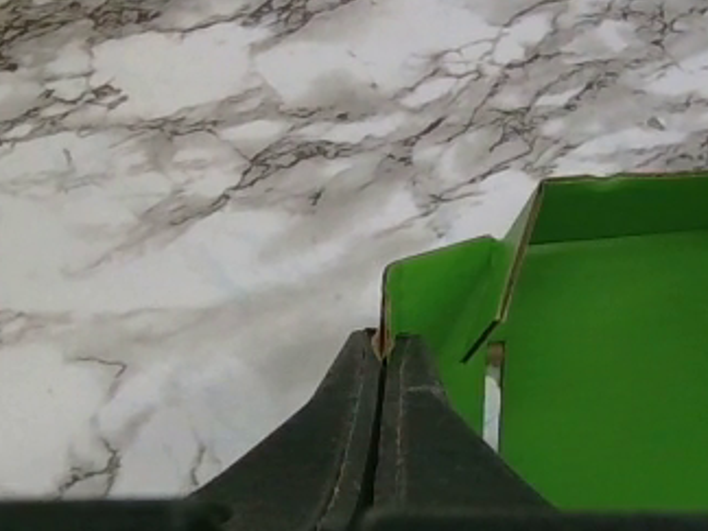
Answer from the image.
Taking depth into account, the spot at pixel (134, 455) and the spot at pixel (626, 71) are 9 inches apart.
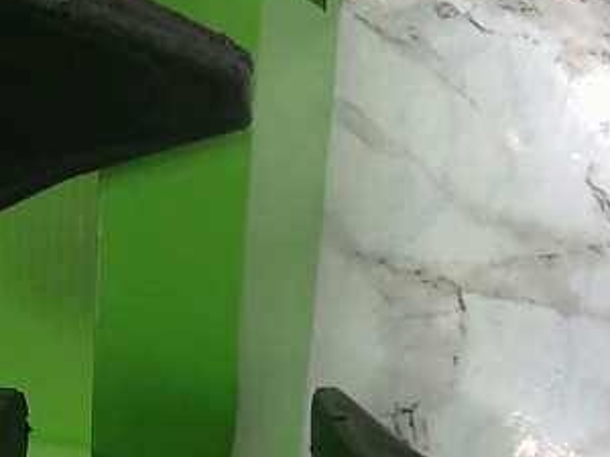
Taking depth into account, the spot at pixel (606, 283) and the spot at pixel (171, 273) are 5 inches apart.
